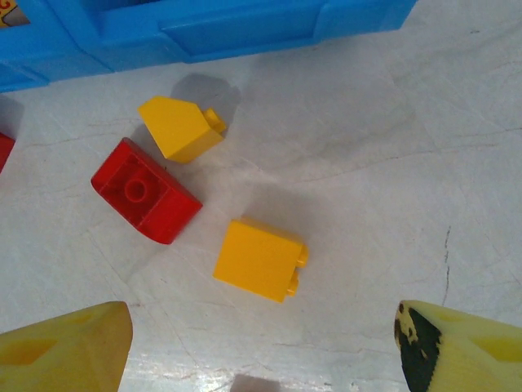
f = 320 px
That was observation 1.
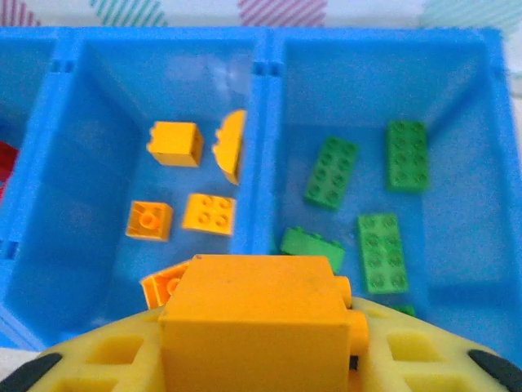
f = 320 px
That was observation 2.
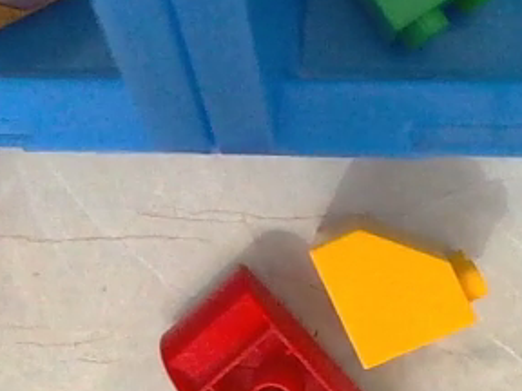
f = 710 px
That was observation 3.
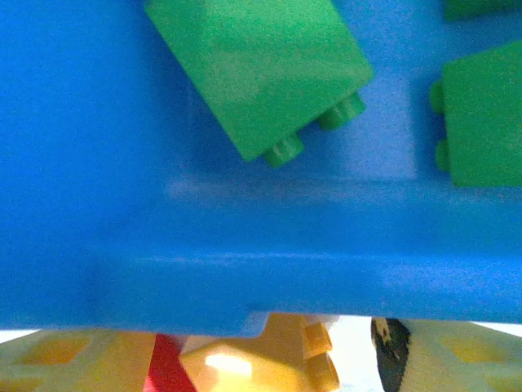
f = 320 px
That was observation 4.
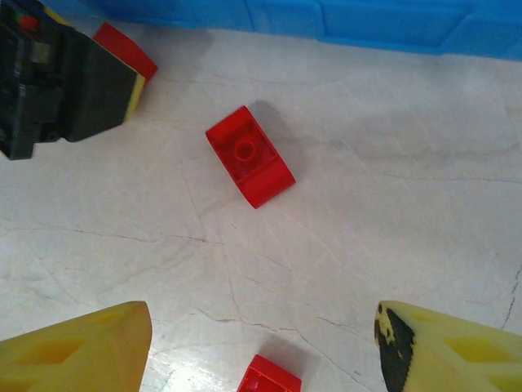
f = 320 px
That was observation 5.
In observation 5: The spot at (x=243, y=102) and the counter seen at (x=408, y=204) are 12.8cm apart.
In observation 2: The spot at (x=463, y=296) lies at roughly 21.3cm from the camera.
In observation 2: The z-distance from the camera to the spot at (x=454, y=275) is 22.7cm.
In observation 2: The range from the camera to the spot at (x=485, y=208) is 19.7cm.
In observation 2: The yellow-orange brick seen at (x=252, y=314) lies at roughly 6.0cm from the camera.
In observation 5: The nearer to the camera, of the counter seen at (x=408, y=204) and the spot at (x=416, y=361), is the spot at (x=416, y=361).
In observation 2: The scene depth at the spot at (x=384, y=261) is 25.8cm.
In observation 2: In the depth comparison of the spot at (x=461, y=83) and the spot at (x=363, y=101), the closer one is the spot at (x=461, y=83).
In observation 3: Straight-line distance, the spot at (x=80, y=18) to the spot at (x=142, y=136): 6.9cm.
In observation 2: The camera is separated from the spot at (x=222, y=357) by 6.1cm.
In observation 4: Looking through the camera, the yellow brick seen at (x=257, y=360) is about 8.0cm away.
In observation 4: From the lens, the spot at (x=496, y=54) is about 7.0cm away.
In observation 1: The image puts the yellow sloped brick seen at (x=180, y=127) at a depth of 16.5cm.
